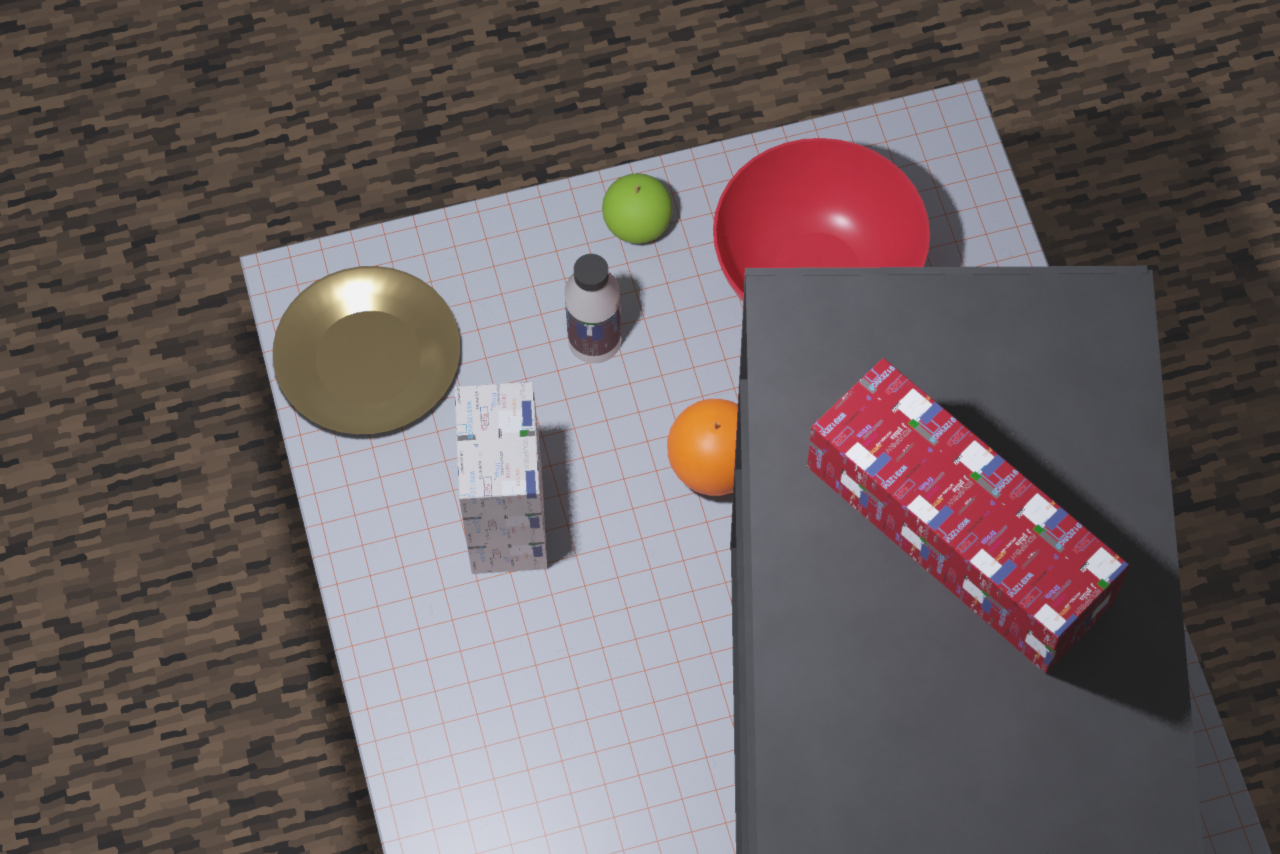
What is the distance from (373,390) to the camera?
8.157 feet

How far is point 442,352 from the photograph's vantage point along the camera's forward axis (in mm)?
2490

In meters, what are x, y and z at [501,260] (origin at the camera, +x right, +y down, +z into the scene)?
(-0.126, -0.151, 2.545)

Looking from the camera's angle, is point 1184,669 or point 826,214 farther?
point 826,214

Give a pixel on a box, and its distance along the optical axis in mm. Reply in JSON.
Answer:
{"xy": [500, 477], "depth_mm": 2274}

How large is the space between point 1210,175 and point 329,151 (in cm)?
103.7

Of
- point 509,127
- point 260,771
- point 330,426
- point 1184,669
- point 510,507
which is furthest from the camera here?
point 509,127

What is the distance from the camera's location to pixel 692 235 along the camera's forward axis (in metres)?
2.55

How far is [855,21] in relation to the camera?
3387 millimetres

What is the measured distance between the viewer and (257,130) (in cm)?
333.1

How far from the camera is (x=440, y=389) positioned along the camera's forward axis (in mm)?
2469

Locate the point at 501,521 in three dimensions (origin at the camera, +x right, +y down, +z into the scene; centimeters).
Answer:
(-11.4, 7.8, 231.6)

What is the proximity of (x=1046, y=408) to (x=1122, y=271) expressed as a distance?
121mm

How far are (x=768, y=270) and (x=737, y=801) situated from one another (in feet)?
1.81

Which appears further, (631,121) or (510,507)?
(631,121)

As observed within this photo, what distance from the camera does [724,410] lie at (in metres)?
2.40

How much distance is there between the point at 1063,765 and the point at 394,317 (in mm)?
917

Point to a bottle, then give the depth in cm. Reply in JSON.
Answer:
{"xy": [593, 310], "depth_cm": 241.1}

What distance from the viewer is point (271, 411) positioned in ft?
10.42
